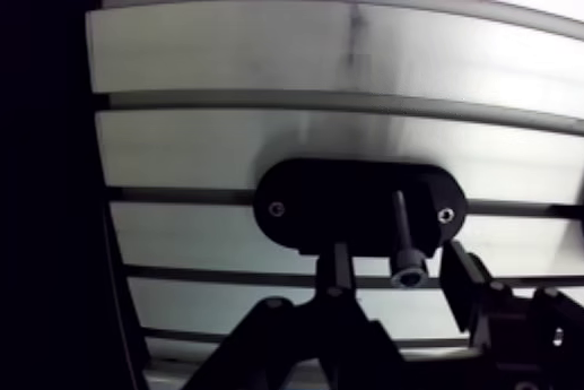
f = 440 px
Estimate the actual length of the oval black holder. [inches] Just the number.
4.1
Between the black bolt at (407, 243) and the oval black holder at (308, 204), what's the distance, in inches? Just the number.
2.0
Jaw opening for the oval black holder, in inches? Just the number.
1.8
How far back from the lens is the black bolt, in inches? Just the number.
6.9
